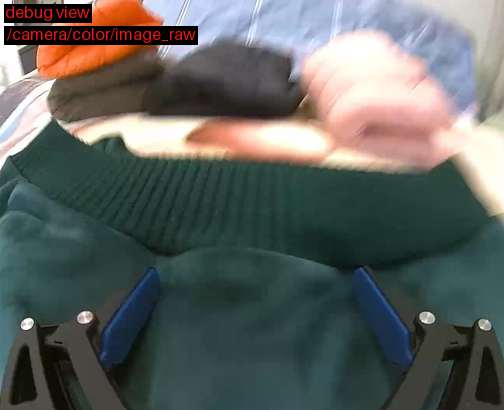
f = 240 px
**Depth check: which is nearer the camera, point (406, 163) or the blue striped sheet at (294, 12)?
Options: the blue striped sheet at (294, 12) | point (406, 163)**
point (406, 163)

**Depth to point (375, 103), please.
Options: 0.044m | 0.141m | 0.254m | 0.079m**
0.254m

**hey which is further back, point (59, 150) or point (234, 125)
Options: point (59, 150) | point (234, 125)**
point (234, 125)

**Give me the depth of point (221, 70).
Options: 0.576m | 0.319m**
0.319m

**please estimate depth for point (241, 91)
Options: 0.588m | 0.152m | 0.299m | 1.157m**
0.299m

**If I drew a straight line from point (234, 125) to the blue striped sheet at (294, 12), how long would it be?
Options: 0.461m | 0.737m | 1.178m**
0.737m

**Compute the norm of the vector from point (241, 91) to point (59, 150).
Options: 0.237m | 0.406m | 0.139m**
0.237m

